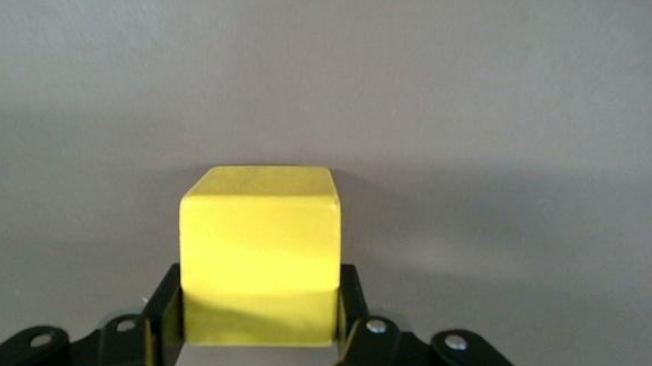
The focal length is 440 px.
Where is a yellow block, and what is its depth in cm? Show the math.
Pixel: (260, 228)
Edges: (180, 255), (339, 255)
Apparent size = 339 - 180 = 159 px
Actual size ≈ 4.8 cm
Distance from the camera = focal length * actual size / apparent size = 440 * 4.8 / 159 = 13.3 cm
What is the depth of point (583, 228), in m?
0.191
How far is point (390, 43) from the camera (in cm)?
18.6
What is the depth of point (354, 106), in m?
0.188
